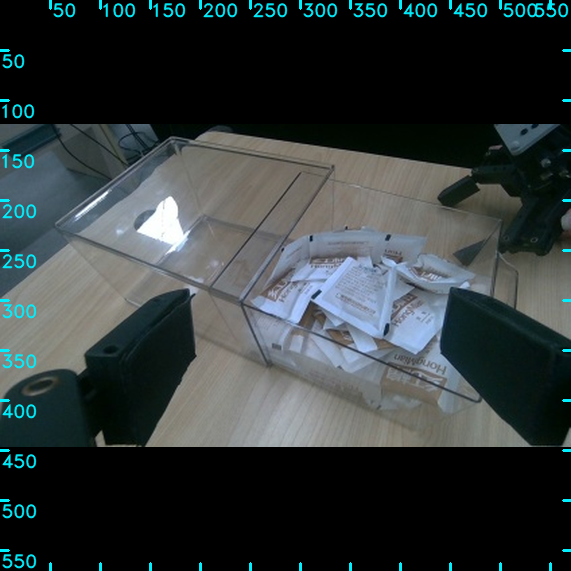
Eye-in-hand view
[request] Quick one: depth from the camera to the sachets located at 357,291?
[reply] 21.7cm.
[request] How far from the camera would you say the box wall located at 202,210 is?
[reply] 39.9cm.
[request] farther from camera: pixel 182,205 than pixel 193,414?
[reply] Yes.
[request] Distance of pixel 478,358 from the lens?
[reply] 8.2cm.
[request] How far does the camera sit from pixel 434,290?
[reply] 21.6cm.
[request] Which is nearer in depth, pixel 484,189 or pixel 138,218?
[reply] Pixel 138,218.
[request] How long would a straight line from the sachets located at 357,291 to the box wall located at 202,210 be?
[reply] 26.9cm.
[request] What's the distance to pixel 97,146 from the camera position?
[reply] 138.6cm.
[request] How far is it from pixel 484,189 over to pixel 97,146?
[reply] 162.9cm.
